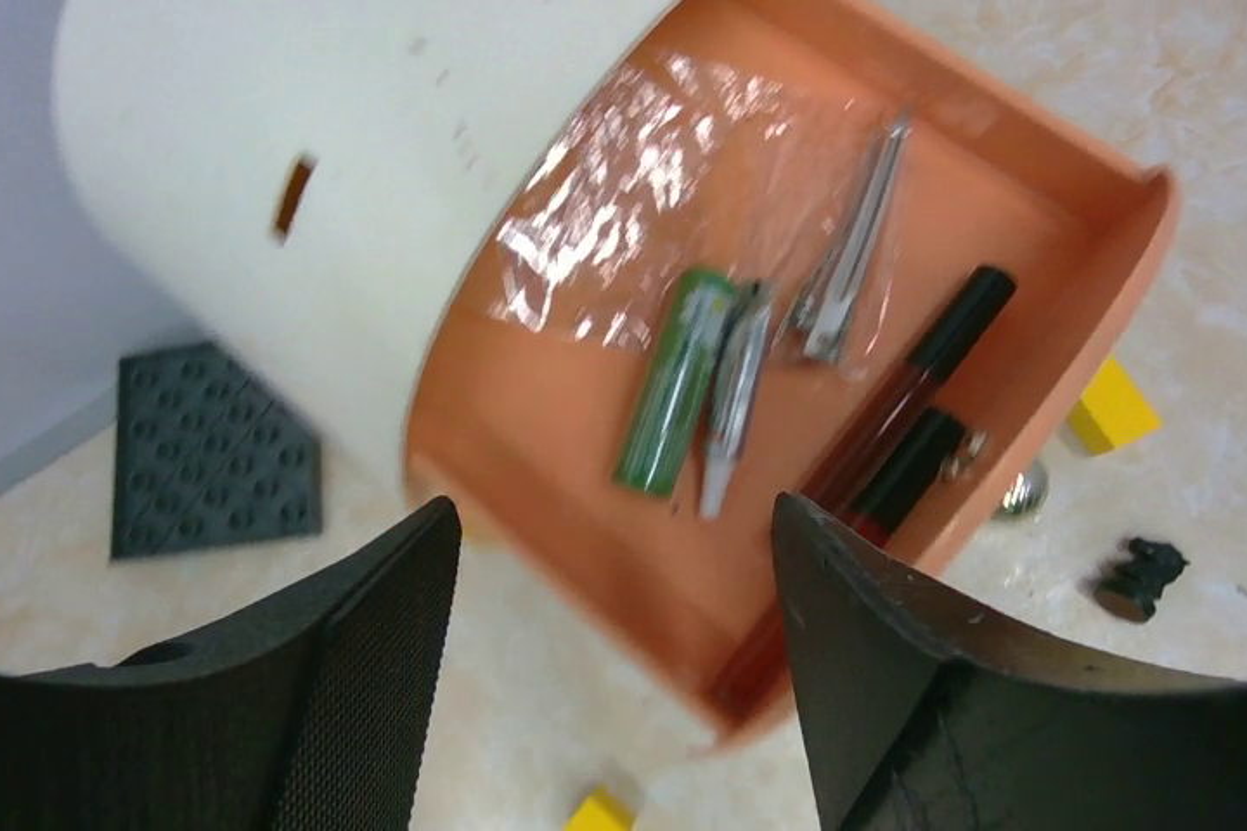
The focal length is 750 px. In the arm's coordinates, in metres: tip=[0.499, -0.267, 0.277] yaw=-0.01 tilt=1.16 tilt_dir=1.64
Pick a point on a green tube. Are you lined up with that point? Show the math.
Green tube: pixel (686, 354)
Going straight down, the gripper lands at: (659, 552)
Gap right in the picture ~ 0.011 m
Gap up in the picture ~ 0.053 m
Picture right, in the arm's axes = (cos(yaw), sin(yaw)) = (cos(-0.01), sin(-0.01)) = (1.000, -0.010)
Picture up, in the arm's axes = (-sin(yaw), cos(yaw)) = (0.010, 1.000)
Move = gap right * picture right + gap up * picture up = 0.011 * (1.000, -0.010) + 0.053 * (0.010, 1.000) = (0.012, 0.053) m
Goal = tip + move = (0.499, -0.267) + (0.012, 0.053) = (0.511, -0.214) m
Distance to move = sqrt(0.012**2 + 0.053**2) = 0.054 m
Lined up (within 0.02 m)? 0.054 >= 0.02, so no
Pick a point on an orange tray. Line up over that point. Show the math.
Orange tray: pixel (1027, 199)
Going straight down, the gripper lands at: (659, 552)
Gap right in the picture ~ 0.116 m
Gap up in the picture ~ 0.103 m
Picture right, in the arm's axes = (cos(yaw), sin(yaw)) = (cos(-0.01), sin(-0.01)) = (1.000, -0.010)
Picture up, in the arm's axes = (-sin(yaw), cos(yaw)) = (0.010, 1.000)
Move = gap right * picture right + gap up * picture up = 0.116 * (1.000, -0.010) + 0.103 * (0.010, 1.000) = (0.117, 0.102) m
Goal = tip + move = (0.499, -0.267) + (0.117, 0.102) = (0.616, -0.165) m
Distance to move = sqrt(0.117**2 + 0.102**2) = 0.155 m
Lined up before moving (within 0.02 m)? 0.155 >= 0.02, so no
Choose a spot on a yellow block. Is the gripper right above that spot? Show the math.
Yellow block: pixel (1109, 419)
Going straight down, the gripper lands at: (659, 552)
Gap right in the picture ~ 0.197 m
Gap up in the picture ~ 0.073 m
Picture right, in the arm's axes = (cos(yaw), sin(yaw)) = (cos(-0.01), sin(-0.01)) = (1.000, -0.010)
Picture up, in the arm's axes = (-sin(yaw), cos(yaw)) = (0.010, 1.000)
Move = gap right * picture right + gap up * picture up = 0.197 * (1.000, -0.010) + 0.073 * (0.010, 1.000) = (0.198, 0.071) m
Goal = tip + move = (0.499, -0.267) + (0.198, 0.071) = (0.697, -0.196) m
Distance to move = sqrt(0.198**2 + 0.071**2) = 0.210 m
Lined up (within 0.02 m)? 0.210 >= 0.02, so no
